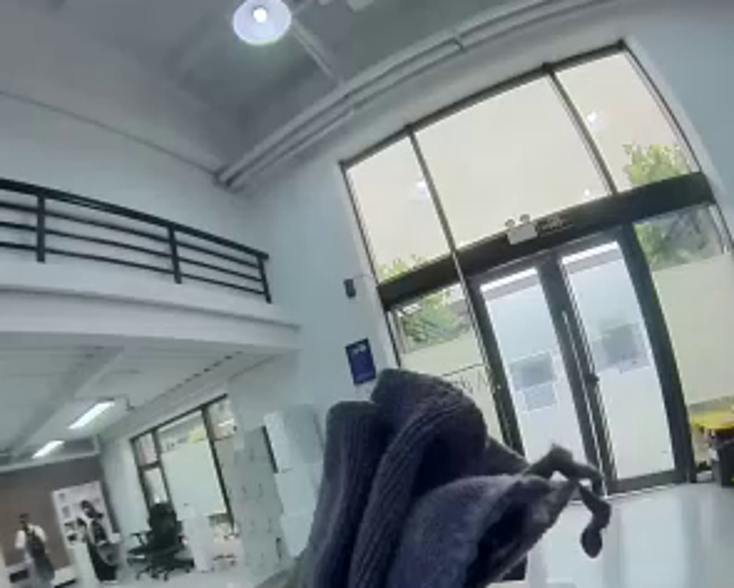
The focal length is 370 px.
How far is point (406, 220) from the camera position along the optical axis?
4.340 m

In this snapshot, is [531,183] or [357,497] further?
[531,183]

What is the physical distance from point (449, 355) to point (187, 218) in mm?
3082

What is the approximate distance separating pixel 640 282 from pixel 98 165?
4.989m

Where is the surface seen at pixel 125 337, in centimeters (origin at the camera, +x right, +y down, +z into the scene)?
(-174.1, 21.3, 247.4)

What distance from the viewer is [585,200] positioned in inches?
139.16

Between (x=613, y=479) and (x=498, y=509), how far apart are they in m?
3.862

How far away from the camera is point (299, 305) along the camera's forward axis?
4364 millimetres

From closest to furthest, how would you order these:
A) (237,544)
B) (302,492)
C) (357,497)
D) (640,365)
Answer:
(357,497), (640,365), (302,492), (237,544)

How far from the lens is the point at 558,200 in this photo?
3650 millimetres

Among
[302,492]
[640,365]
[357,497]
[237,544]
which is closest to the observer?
[357,497]

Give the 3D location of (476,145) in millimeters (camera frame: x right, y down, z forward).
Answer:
(1147, -1627, 4155)

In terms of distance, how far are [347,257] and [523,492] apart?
4217 mm

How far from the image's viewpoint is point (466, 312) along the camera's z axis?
385.2 cm

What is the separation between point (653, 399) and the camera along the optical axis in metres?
2.863

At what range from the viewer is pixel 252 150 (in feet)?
14.840

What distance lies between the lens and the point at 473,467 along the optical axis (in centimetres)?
9.1

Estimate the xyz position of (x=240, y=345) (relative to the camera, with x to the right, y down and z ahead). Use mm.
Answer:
(-1211, 442, 3501)

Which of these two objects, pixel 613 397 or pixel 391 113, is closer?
pixel 613 397

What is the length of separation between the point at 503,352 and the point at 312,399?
2.105 metres

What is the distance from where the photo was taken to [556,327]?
341.5cm

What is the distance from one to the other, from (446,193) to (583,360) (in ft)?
7.228

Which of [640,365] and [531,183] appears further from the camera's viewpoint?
[531,183]
